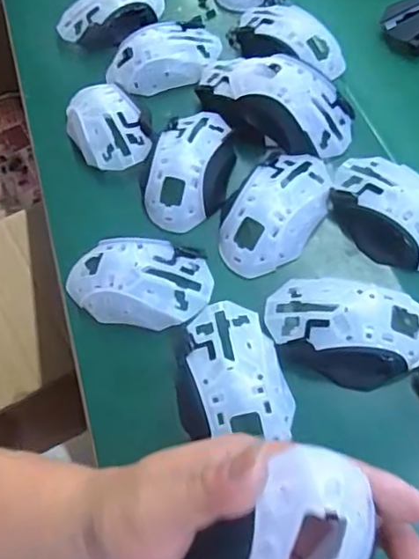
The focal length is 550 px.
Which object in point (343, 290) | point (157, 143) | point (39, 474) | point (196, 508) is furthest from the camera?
point (157, 143)

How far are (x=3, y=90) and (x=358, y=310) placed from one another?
0.71 metres

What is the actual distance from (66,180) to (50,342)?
0.573ft

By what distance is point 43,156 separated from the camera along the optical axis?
52.1 cm

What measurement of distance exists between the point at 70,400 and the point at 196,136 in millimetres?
286

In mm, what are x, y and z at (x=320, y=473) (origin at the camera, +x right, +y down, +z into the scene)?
(44, 77, 223)

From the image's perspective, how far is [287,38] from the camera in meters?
0.50

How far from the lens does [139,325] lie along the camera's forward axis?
1.376ft

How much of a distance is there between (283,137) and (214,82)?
0.308 ft

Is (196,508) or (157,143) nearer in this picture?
(196,508)

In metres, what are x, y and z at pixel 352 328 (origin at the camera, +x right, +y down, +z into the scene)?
(0.097, 0.033, 0.374)

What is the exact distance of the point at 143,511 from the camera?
0.23 m

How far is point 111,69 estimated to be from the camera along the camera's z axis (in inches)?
20.73

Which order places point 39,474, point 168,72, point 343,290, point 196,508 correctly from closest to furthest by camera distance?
point 196,508 < point 39,474 < point 343,290 < point 168,72

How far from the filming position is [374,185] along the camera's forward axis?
42.5 centimetres

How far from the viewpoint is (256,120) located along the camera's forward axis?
462mm

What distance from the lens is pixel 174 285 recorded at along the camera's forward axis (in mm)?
409

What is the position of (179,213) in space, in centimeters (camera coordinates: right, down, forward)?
(-2.5, -5.5, 45.0)

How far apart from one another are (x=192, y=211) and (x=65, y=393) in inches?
9.33

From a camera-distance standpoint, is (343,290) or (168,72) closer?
(343,290)

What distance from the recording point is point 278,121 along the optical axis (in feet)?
1.49

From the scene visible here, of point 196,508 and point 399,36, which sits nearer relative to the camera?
point 196,508

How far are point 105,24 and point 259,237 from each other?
29.9cm
